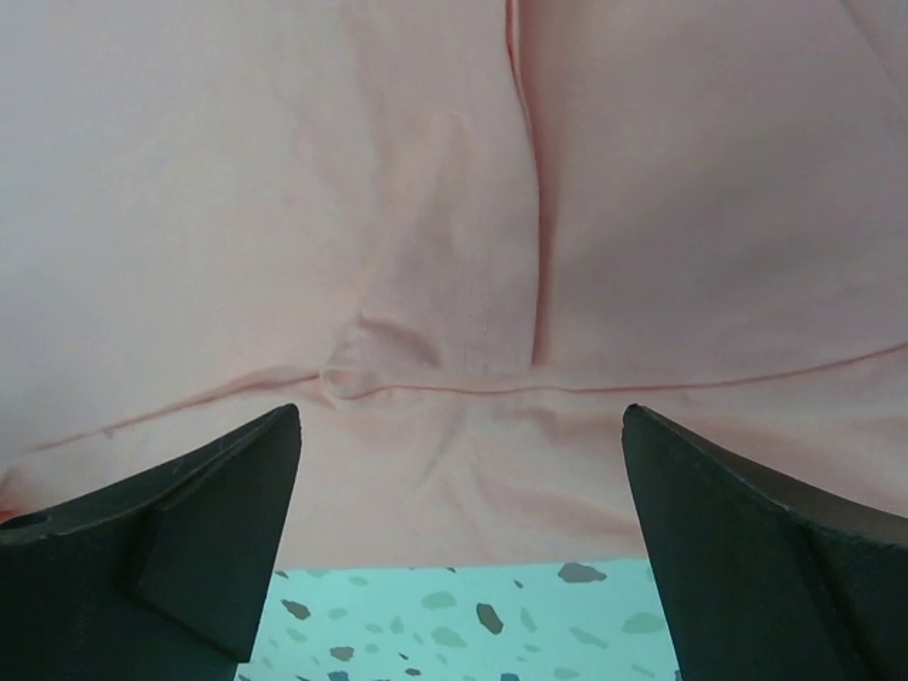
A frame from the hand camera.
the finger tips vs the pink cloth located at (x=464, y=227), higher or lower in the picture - lower
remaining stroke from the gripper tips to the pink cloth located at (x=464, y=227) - 7.8 centimeters
